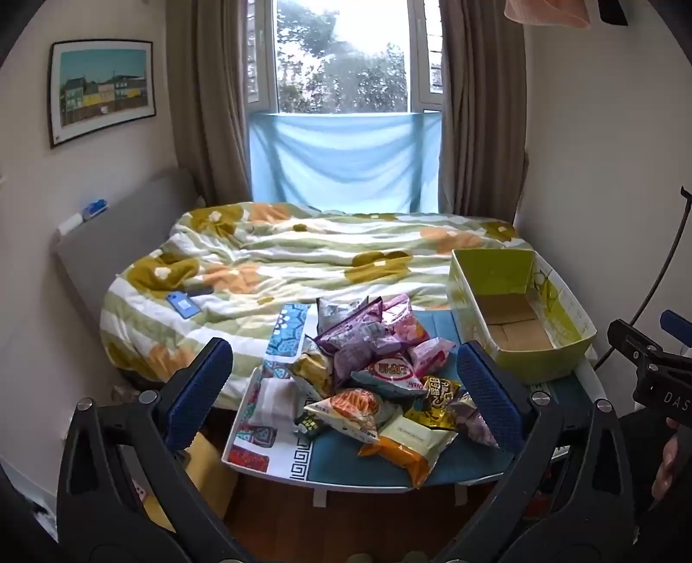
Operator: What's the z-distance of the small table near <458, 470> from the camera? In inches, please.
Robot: 12 in.
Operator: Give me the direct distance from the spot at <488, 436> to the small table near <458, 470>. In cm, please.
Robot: 7 cm.
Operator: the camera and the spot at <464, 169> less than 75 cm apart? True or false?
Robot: False.
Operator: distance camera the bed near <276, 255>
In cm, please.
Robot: 125 cm.
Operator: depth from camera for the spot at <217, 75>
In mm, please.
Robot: 1094 mm.
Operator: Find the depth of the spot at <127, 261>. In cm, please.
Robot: 93 cm.
